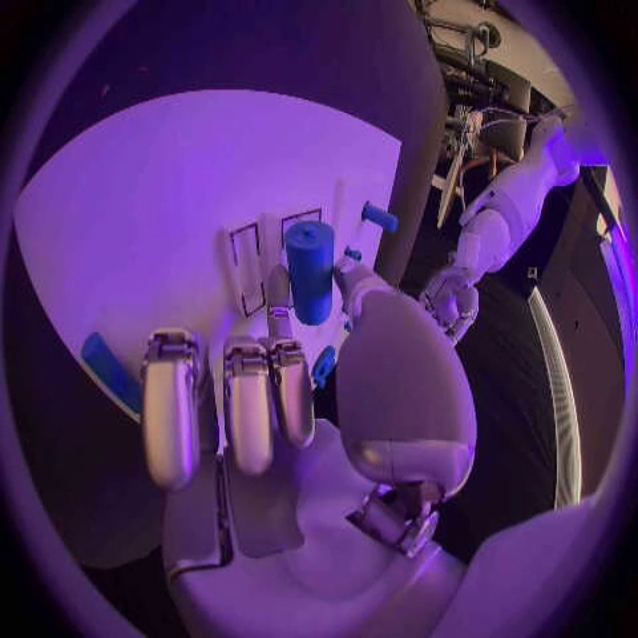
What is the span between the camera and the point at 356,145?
6.00 inches

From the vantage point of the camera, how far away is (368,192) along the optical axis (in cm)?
20.6

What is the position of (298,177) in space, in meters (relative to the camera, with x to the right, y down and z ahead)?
(-0.013, -0.088, 0.125)

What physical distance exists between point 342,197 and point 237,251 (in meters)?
0.124

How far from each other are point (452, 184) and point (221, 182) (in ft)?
5.648

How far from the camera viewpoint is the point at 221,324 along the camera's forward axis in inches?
5.20

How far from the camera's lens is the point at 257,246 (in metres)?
0.114

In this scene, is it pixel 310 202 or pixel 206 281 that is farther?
pixel 310 202

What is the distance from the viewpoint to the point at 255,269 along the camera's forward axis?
12.3cm

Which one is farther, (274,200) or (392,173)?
(392,173)

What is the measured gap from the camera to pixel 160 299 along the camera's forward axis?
0.086 meters

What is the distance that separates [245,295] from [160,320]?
0.205 feet

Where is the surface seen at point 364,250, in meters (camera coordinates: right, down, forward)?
(0.078, -0.085, 0.270)

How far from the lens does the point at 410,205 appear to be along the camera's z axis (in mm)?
379

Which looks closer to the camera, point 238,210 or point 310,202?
point 238,210

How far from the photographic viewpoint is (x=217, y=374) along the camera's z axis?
149mm

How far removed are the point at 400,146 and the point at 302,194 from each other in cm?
22.4

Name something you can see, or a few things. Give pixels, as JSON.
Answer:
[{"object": "blue cylinder", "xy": [309, 270]}]
